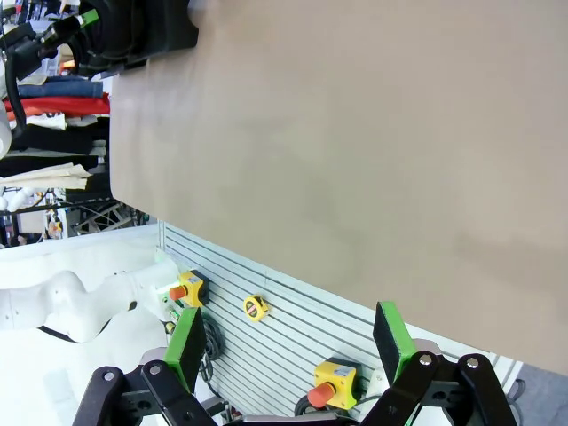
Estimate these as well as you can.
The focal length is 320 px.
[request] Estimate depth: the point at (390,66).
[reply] Depth: 31.1 centimetres.
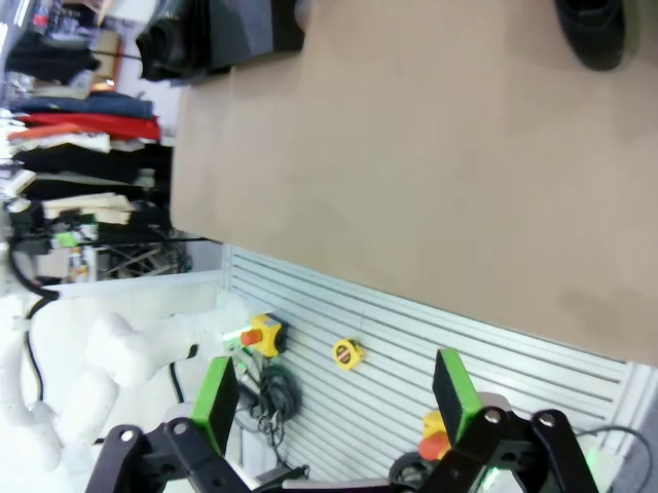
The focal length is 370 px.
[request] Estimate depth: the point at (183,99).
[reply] Depth: 91.0 centimetres.
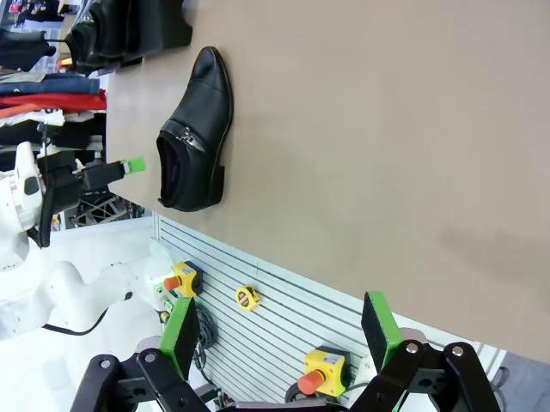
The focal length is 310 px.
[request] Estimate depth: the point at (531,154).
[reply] Depth: 21.9 centimetres.
